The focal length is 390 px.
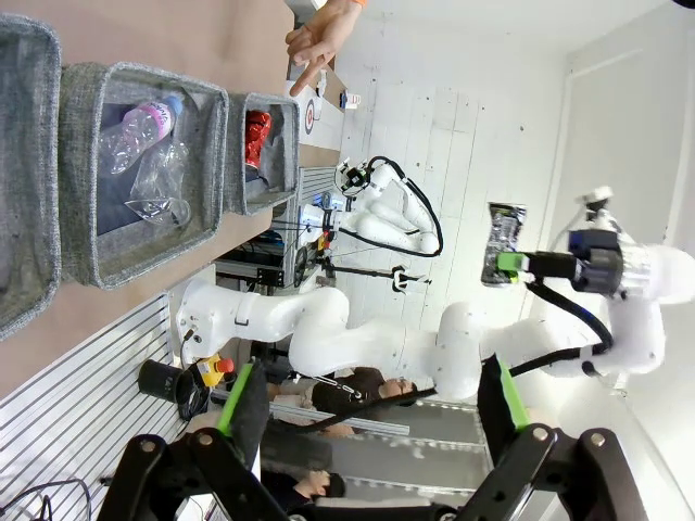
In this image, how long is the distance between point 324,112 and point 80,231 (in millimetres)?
2049

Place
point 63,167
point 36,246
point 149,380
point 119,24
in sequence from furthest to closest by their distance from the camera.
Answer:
point 149,380 > point 119,24 > point 63,167 > point 36,246

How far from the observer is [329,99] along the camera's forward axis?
226.5 centimetres

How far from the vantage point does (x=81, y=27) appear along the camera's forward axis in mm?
286

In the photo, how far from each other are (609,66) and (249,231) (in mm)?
3146

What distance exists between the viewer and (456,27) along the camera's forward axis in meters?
3.120

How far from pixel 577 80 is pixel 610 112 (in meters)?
0.736

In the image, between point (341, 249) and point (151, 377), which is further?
point (341, 249)

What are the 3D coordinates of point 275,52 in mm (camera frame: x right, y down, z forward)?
(-181, -508, 830)

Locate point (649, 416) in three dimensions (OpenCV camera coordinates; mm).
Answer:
(1681, 842, 1650)

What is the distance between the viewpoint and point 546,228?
3485 millimetres

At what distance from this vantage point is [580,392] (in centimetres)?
244.8

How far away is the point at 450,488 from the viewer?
3.066 metres

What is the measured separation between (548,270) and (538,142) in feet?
11.203

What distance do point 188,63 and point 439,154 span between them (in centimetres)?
322.0

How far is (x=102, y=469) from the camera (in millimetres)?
595

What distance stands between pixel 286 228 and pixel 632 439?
7.680ft

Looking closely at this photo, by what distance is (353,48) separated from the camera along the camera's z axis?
3287mm

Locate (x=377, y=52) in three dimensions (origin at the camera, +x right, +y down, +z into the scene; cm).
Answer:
(23.8, -197.8, 327.4)

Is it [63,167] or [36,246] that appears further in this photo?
[63,167]

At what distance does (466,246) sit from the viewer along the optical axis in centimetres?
364.8

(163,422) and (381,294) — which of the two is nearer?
(163,422)

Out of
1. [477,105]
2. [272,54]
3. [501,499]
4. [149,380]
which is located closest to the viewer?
[501,499]
